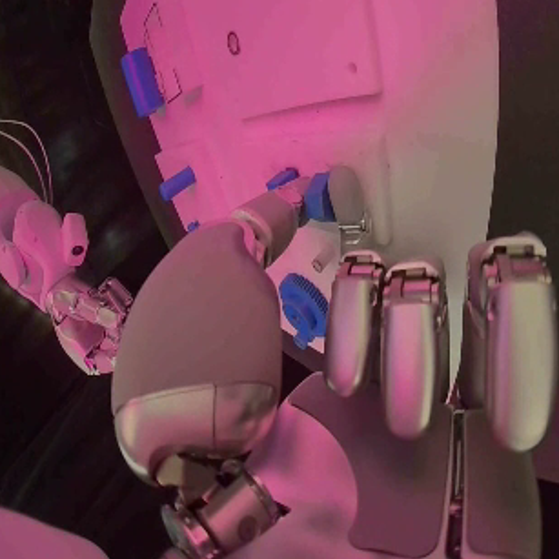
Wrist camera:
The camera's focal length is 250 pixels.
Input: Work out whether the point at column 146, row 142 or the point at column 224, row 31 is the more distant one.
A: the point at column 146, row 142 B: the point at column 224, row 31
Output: A: the point at column 146, row 142
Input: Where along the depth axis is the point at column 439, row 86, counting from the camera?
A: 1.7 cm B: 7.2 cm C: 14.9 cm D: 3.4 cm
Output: B: 7.2 cm
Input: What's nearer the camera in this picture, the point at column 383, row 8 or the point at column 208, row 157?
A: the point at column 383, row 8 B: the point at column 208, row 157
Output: A: the point at column 383, row 8
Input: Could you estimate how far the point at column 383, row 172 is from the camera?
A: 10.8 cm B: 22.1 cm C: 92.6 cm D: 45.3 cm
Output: A: 10.8 cm
